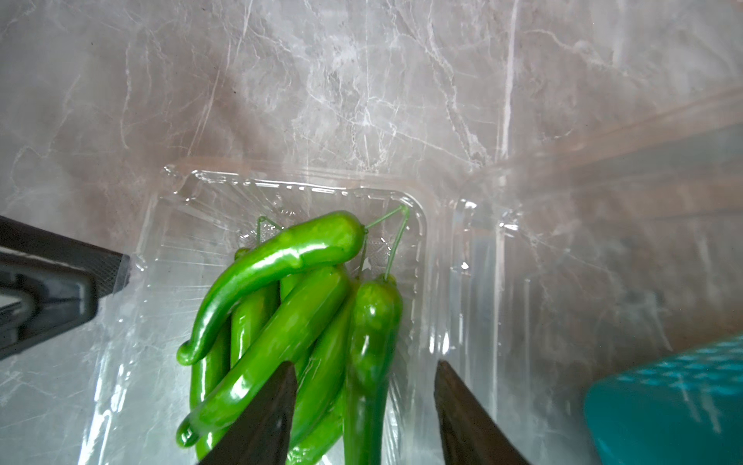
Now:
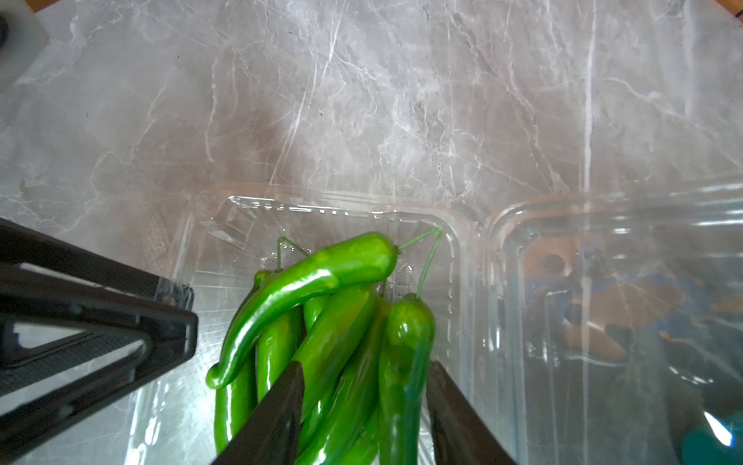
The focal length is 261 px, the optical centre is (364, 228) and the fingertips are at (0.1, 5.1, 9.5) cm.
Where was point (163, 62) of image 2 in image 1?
[76, 51]
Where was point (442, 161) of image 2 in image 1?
[356, 131]
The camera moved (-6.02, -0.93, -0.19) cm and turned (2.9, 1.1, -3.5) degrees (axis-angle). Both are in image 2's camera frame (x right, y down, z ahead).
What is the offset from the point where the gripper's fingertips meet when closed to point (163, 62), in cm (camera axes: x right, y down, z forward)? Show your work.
In image 1: (76, 51)
Lens distortion: small
Without the rotation = (76, 51) rotated by (-2.9, -1.1, 3.5) degrees = (86, 49)
Disparity in x = 86 − 163 = -77 px
Pixels from centre = 86 − 364 = -278 px
Depth = (focal length × move right − pixels from centre × move ahead) / disparity = (261 × (-6.02) − (-278) × (-0.19)) / (-77) = (-1571.22 − 52.82) / (-77) = -1624.04 / (-77) = 21.1 cm
Right of the camera ≈ -16.3 cm
Down from the camera ≈ -12.5 cm
Offset = (right, down, depth) − fingertips = (-16.3, -12.5, 21.1) − (0.1, 5.1, 9.5) = (-16.4, -17.6, 11.6) cm
Would closing now pinch that exact spot? no
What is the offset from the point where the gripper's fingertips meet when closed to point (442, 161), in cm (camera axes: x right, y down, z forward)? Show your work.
In image 1: (356, 131)
Lens distortion: small
Without the rotation = (356, 131) rotated by (-2.9, -1.1, 3.5) degrees = (357, 145)
Disparity in x = 357 − 442 = -85 px
Pixels from centre = 357 − 364 = -7 px
Depth = (focal length × move right − pixels from centre × move ahead) / disparity = (261 × (-6.02) − (-7) × (-0.19)) / (-85) = (-1571.22 − 1.33) / (-85) = -1572.55 / (-85) = 18.5 cm
Right of the camera ≈ 5.5 cm
Down from the camera ≈ -4.4 cm
Offset = (right, down, depth) − fingertips = (5.5, -4.4, 18.5) − (0.1, 5.1, 9.5) = (5.4, -9.5, 9.0) cm
Would closing now pinch that exact spot? no
